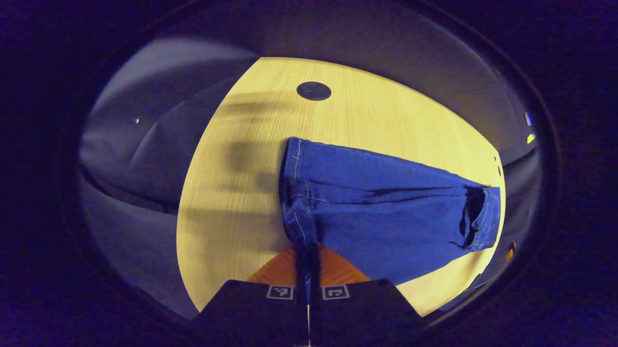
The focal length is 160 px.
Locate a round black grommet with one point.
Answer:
[314, 90]

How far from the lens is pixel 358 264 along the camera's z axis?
0.134 m

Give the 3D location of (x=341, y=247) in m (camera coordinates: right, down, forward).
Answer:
(0.034, 0.084, 0.141)

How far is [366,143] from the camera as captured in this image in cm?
19.6

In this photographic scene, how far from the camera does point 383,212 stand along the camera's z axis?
158 millimetres

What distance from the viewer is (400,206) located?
160 mm

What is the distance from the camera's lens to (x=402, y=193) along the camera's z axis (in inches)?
6.62

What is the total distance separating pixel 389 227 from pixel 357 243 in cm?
4.4

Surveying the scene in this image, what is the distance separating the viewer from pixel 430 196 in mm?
167

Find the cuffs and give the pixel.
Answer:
[297, 192]

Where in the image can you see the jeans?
[386,207]

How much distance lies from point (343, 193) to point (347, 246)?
0.219 ft

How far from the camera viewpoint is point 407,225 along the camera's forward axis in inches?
5.98

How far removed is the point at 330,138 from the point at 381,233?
0.480 ft

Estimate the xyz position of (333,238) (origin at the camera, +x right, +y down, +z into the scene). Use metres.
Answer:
(0.025, 0.073, 0.144)

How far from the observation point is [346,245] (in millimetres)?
142
